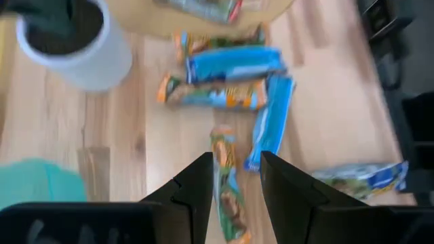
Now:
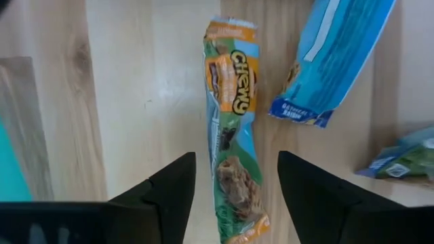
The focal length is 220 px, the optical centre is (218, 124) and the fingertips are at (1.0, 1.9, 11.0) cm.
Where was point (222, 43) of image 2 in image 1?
[218, 136]
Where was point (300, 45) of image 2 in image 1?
[253, 136]
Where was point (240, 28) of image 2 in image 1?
[226, 129]
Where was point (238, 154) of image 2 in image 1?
[230, 188]
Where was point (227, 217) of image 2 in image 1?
[227, 225]
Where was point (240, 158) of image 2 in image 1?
[232, 190]
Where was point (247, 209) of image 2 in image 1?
[238, 219]
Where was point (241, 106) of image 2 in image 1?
[229, 164]
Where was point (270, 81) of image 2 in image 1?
[241, 154]
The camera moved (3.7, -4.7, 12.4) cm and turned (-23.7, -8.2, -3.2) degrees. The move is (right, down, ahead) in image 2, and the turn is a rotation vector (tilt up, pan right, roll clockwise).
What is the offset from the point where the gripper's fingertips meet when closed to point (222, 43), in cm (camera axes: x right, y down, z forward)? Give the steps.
In image 1: (218, 136)
Lens distortion: small
Corrected for the turn = (218, 136) rotated by (23.7, 8.2, 3.2) degrees = (253, 42)
Disparity in x = 253 - 222 = 31 px
Pixels from centre = 253 - 218 = 35 px
Depth = (focal length · move right - pixels from centre · move ahead) / disparity = (220 · 3.7 - 35 · 12.4) / 31 = (814 - 434) / 31 = 380 / 31 = 12.3 cm
Right of the camera = (x - centre x) · depth / focal length = (222 - 218) · 12.3 / 220 = 0.2 cm
Down from the camera = (y - centre y) · depth / focal length = (43 - 124) · 12.3 / 220 = -4.5 cm
Offset = (right, down, depth) - fingertips = (0.2, -4.5, 12.3) - (1.0, 1.9, 11.0) = (-0.8, -6.4, 1.3) cm
If I closed now, would that point be between the fingertips? no
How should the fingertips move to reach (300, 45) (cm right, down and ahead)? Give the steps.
In image 1: (253, 136)
Lens distortion: small
Corrected for the turn = (253, 136) rotated by (23.7, 8.2, 3.2) degrees = (292, 43)
Disparity in x = 292 - 300 = -8 px, too small to triangulate
Estimated depth ≈ 12.2 cm
Right of the camera = (x - centre x) · depth / focal length = (300 - 218) · 12.2 / 220 = 4.5 cm
Down from the camera = (y - centre y) · depth / focal length = (45 - 124) · 12.2 / 220 = -4.4 cm
Offset = (right, down, depth) - fingertips = (4.5, -4.4, 12.2) - (1.0, 1.9, 11.0) = (3.5, -6.3, 1.2) cm
If I closed now, would that point be between the fingertips? no
